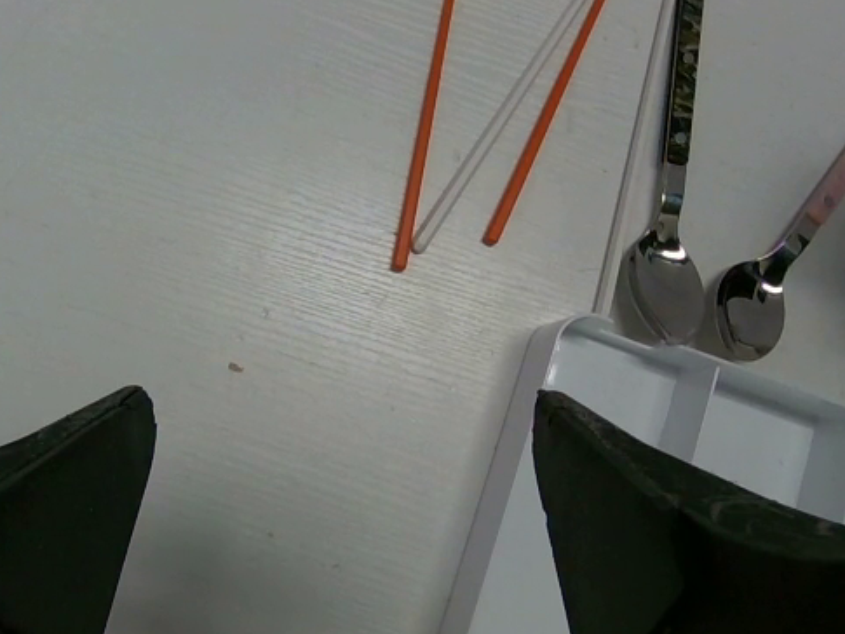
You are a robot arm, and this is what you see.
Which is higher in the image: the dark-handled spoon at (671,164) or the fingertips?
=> the dark-handled spoon at (671,164)
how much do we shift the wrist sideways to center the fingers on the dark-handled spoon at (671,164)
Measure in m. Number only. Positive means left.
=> -0.162
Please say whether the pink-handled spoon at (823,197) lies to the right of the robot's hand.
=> yes
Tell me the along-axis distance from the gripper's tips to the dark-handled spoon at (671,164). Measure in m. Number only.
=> 0.207
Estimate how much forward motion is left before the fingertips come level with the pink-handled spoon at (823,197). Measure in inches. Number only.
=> 8.0
